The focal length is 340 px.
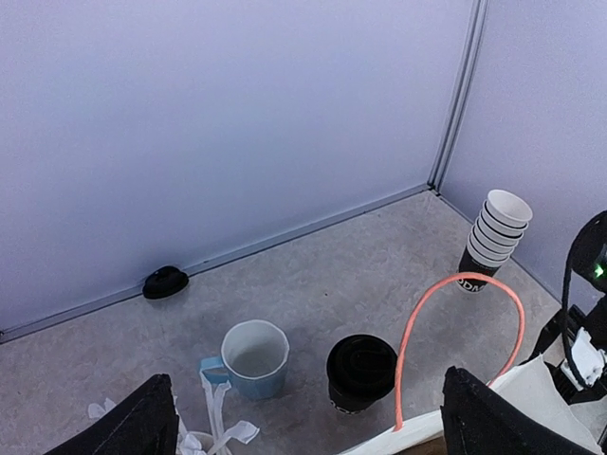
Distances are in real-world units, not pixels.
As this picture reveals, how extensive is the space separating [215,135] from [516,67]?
2.138 ft

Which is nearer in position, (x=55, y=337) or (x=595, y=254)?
(x=595, y=254)

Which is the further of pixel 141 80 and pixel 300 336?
pixel 300 336

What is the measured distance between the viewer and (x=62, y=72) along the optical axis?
0.313 m

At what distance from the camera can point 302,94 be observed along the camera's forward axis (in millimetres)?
533

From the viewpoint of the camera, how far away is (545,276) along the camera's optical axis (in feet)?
2.213

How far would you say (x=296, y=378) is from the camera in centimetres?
46.5

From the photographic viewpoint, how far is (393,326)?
0.543 meters

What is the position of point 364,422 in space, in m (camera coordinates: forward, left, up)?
(0.417, -0.085, -0.276)

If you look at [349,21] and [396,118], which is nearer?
[349,21]

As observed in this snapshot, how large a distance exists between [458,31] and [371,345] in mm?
679

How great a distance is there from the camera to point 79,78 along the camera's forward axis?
33.2cm

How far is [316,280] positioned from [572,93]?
0.655 metres

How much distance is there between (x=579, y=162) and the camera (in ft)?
1.741

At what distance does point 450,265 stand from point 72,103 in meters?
0.724

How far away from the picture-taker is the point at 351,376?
13.93 inches

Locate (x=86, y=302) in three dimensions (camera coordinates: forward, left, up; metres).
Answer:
(0.541, 0.419, -0.144)
